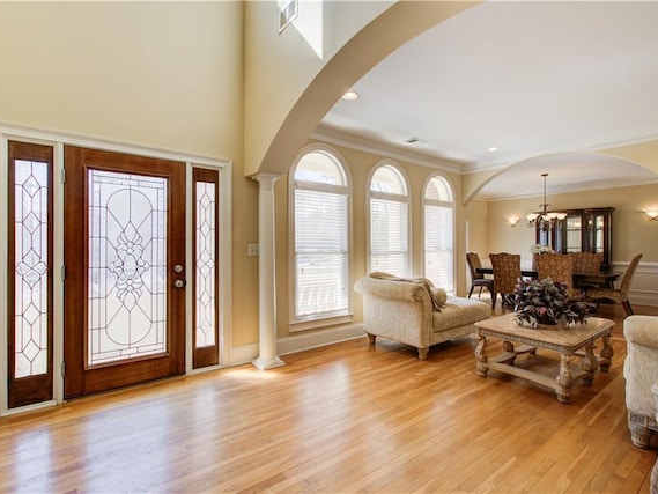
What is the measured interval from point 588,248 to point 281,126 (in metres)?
7.67

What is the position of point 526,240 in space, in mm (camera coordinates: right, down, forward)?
(4960, -174, 8910)

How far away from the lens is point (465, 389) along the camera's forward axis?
3012mm

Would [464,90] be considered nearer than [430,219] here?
Yes

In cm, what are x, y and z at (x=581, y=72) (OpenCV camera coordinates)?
(220, -153, 310)

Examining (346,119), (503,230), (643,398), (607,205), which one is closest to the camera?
(643,398)

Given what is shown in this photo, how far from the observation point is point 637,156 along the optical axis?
4.50 metres

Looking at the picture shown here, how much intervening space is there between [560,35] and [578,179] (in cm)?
609

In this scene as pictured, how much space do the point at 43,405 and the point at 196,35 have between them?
341 centimetres

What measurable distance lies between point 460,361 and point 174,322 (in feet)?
9.50

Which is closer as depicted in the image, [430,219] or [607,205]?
[430,219]

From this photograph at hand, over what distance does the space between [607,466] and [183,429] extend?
254 centimetres

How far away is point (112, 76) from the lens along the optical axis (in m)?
2.92

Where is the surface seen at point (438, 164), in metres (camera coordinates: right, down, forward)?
(1.85, -1.38, 5.96)

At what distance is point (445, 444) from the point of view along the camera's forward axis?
2.18m

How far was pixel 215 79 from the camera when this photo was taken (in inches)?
137

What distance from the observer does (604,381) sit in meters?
3.16

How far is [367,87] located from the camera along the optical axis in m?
3.38

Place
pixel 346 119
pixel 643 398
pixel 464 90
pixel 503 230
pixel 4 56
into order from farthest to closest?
pixel 503 230 → pixel 346 119 → pixel 464 90 → pixel 4 56 → pixel 643 398

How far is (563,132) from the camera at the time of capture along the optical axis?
179 inches

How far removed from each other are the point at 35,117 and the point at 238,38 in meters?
2.01

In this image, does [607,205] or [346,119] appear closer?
[346,119]

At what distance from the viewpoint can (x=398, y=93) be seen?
3.51 meters
